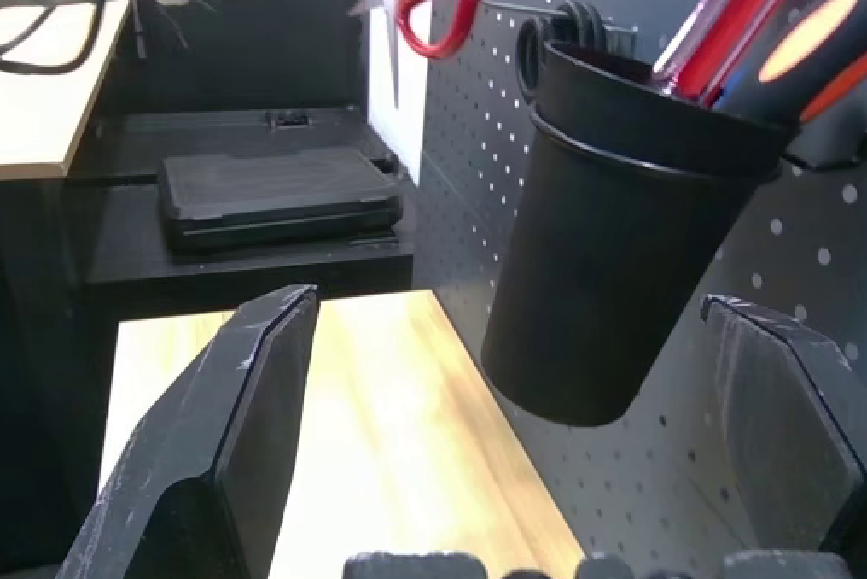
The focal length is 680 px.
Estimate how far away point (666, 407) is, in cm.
33.9
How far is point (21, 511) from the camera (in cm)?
94.7
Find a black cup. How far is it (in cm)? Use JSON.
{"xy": [628, 209], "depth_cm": 19.8}
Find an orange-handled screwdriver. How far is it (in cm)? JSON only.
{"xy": [855, 24], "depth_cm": 17.5}
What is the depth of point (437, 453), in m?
0.497
